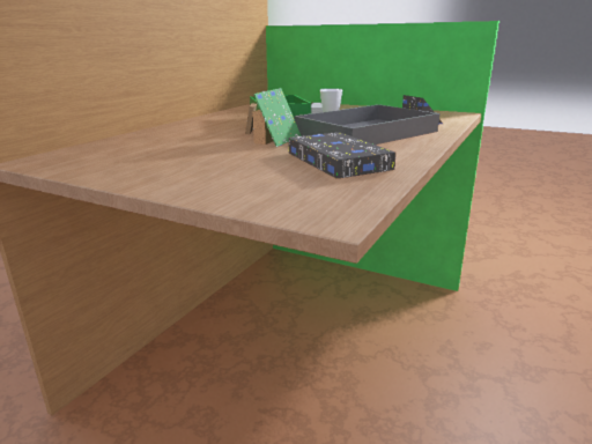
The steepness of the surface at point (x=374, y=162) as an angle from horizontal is 89 deg.
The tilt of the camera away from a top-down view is 67 deg.
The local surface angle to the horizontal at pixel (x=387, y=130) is 90 deg.
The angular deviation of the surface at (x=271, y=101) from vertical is 25 deg.
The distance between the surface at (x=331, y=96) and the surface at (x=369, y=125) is 0.376 m.
